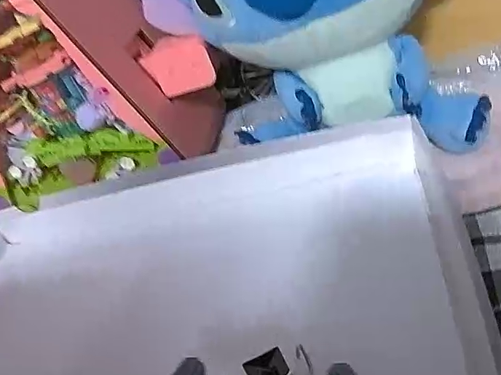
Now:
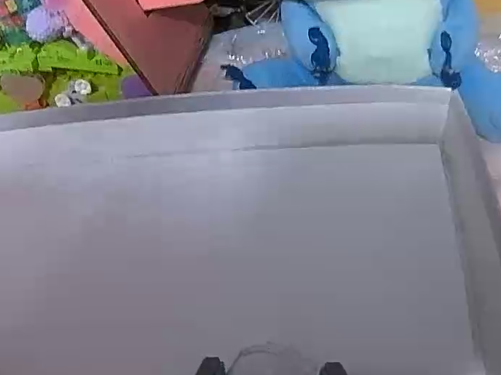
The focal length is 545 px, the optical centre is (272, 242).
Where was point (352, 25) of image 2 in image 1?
[327, 82]
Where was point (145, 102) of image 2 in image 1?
[178, 165]
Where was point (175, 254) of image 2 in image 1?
[215, 271]
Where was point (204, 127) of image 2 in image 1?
[227, 179]
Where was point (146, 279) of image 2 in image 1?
[194, 291]
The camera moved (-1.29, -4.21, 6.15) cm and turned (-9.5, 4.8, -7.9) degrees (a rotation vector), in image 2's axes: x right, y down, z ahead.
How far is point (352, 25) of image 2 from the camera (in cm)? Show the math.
In image 1: (327, 82)
Lens distortion: too large to triangulate
Depth by eye ≈ 23.3 cm
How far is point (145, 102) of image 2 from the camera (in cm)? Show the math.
In image 1: (178, 165)
Lens distortion: too large to triangulate
Depth by eye ≈ 24.5 cm
